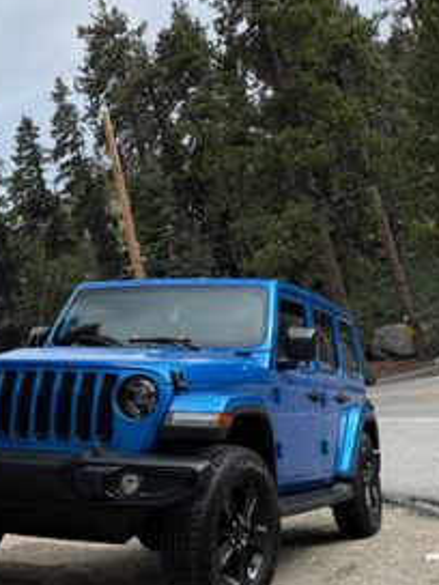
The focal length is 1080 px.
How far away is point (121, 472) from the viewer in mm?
5412

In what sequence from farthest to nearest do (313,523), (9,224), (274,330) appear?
(9,224) > (313,523) > (274,330)

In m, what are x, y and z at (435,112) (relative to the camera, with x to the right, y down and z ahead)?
(6.87, -5.75, 34.75)

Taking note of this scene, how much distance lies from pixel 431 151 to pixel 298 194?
22.3ft

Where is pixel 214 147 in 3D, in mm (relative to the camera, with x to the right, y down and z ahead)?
(-215, -5862, 43431)

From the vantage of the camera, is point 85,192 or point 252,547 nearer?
point 252,547

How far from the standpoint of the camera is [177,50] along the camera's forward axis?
5761 cm

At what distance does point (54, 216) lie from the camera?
232ft

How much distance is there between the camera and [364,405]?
350 inches

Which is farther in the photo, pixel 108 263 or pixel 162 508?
pixel 108 263

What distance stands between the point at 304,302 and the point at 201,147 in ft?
144

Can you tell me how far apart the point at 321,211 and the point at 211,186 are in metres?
14.5

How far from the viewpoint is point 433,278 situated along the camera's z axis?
5676cm

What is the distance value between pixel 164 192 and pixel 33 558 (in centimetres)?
5059

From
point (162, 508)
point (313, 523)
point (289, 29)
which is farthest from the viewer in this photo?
point (289, 29)

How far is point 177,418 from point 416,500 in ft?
15.9

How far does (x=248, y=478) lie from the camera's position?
5837 mm

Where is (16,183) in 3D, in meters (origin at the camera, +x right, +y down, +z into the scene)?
(-13.47, -7.19, 70.67)

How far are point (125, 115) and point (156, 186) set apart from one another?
41.6 feet

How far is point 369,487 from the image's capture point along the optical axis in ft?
27.7

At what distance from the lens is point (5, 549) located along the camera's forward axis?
843 cm

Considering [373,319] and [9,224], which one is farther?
[9,224]

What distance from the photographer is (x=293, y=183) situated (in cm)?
4105
